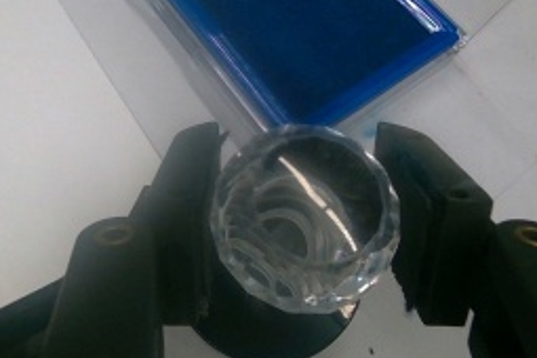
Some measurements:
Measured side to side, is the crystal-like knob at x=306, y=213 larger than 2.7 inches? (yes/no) no
